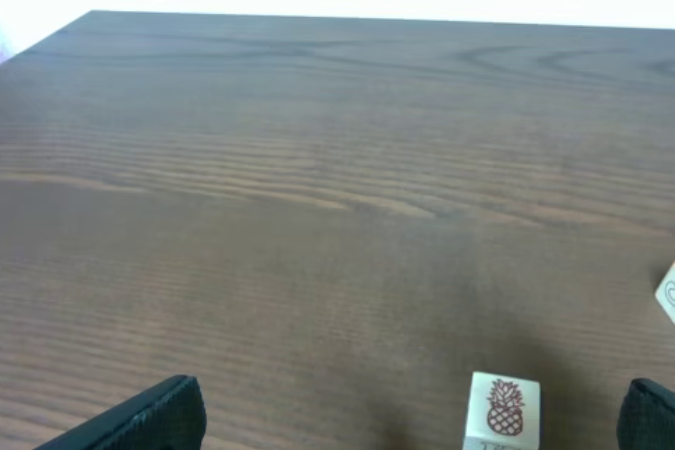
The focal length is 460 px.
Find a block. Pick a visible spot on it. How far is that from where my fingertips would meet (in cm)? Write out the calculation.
Where the fingertips would meet: pixel (402, 401), depth ≈ 9.5 cm
Block: pixel (502, 442), depth ≈ 18.7 cm
Ahead = object depth - fingertip depth = 18.7 - 9.5 = 9.2 cm
Right of the fingertips ≈ 4.0 cm
Down from the fingertips ≈ 4.9 cm
Total distance = √(ahead² + right² + down²) = √(9.2² + 4.0² + 4.9²) = 11.2 cm
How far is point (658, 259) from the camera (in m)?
0.288
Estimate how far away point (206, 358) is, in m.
0.250
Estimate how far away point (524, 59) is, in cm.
48.2
